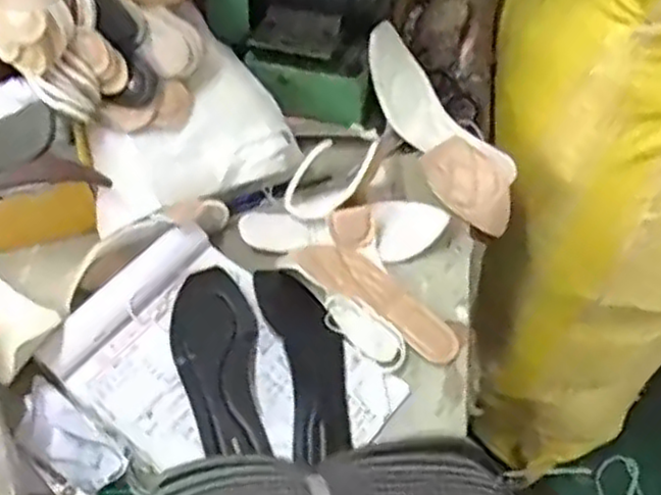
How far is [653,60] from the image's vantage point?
2.591 feet

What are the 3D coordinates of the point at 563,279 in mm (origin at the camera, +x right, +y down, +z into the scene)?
(298, 40, 964)

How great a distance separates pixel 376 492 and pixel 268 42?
0.571m

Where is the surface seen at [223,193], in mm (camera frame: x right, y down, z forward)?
(-122, -62, 856)

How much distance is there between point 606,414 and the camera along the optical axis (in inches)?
49.55

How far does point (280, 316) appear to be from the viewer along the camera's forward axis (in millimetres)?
742

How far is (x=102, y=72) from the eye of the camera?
78.5 cm

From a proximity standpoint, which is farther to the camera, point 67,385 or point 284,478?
point 67,385

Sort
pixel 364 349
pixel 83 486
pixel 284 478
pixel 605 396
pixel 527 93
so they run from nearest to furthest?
pixel 284 478 < pixel 83 486 < pixel 364 349 < pixel 527 93 < pixel 605 396

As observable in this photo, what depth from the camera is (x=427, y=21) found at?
3.483ft

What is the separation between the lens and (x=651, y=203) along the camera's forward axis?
87.6 centimetres

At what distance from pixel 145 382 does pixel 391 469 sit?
11.86 inches

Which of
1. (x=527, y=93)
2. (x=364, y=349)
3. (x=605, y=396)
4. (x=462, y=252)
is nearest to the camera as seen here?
(x=364, y=349)

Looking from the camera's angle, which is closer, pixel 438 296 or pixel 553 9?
pixel 438 296

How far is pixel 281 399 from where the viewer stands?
0.708 meters

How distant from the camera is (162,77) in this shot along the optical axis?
80.4 cm

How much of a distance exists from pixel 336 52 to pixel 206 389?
1.385ft

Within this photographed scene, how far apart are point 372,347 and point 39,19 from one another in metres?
0.458

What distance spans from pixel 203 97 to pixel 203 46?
2.42 inches

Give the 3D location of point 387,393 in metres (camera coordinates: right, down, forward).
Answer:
(0.055, 0.141, 0.726)

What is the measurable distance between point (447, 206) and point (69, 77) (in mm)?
435

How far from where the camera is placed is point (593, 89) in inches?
33.09

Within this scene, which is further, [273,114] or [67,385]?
[273,114]
